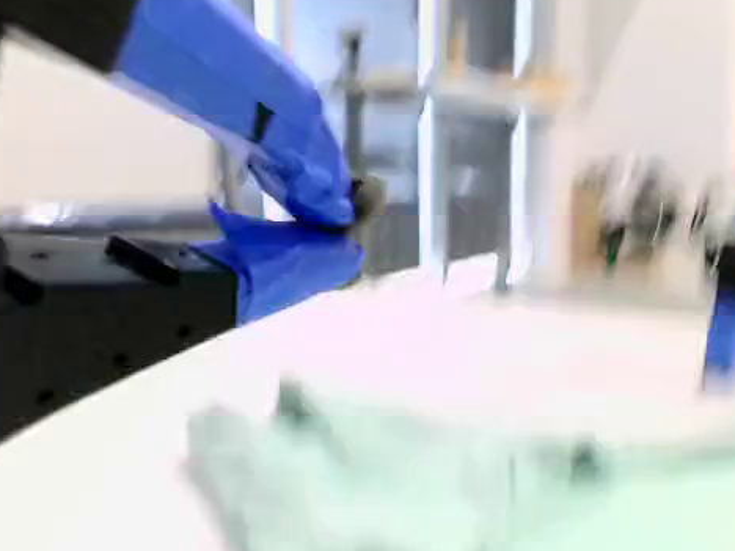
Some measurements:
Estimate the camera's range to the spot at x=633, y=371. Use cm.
34.6 centimeters
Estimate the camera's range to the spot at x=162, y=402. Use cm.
32.1 centimeters
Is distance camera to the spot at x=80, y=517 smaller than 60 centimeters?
yes
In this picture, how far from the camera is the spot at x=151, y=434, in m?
0.290 meters
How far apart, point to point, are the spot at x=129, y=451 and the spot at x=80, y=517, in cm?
4.4 centimeters
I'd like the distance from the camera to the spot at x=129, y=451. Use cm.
27.6 centimeters
